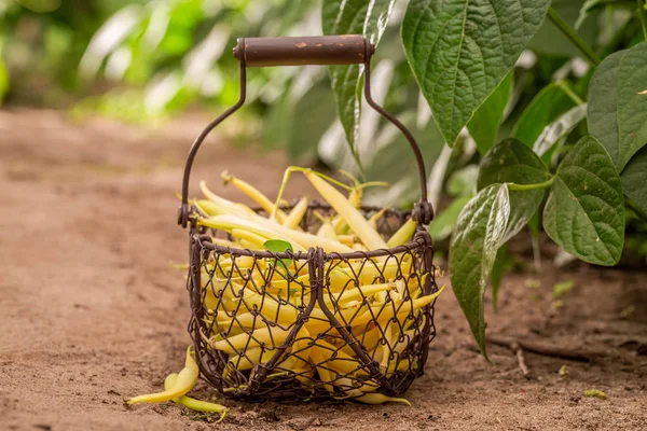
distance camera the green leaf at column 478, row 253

around 81.3 cm

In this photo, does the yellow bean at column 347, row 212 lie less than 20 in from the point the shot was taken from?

no

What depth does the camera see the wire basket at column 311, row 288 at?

around 74.9 cm

